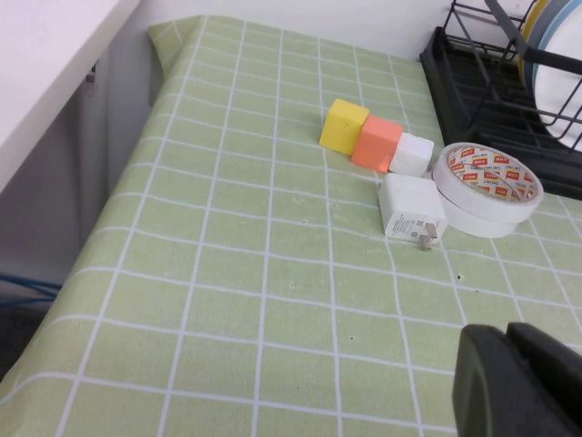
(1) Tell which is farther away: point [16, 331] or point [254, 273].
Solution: Point [16, 331]
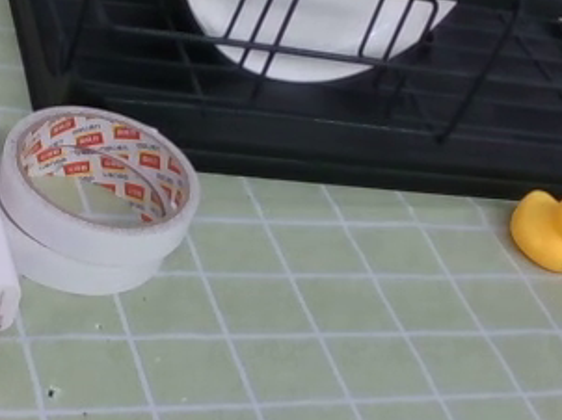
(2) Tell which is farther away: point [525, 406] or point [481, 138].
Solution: Point [481, 138]
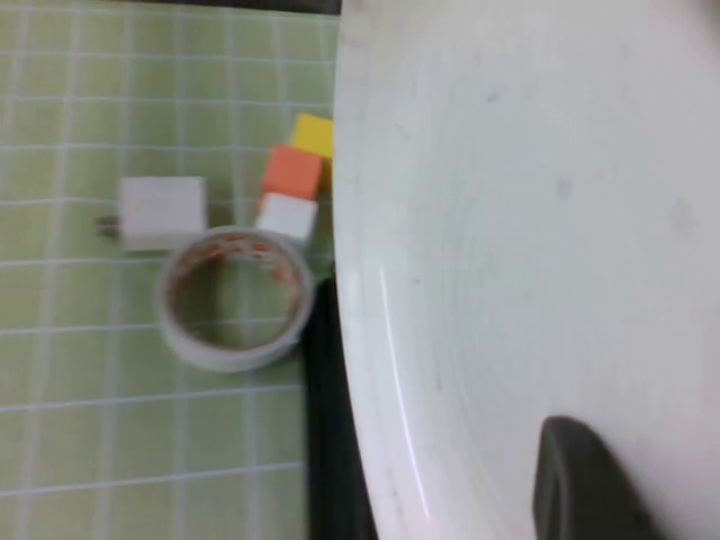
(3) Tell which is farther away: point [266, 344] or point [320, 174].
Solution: Point [320, 174]
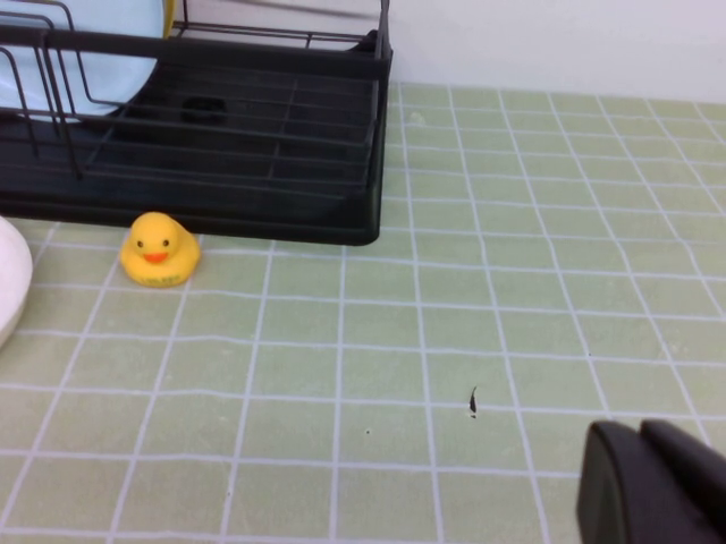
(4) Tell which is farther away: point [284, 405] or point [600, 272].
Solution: Point [600, 272]
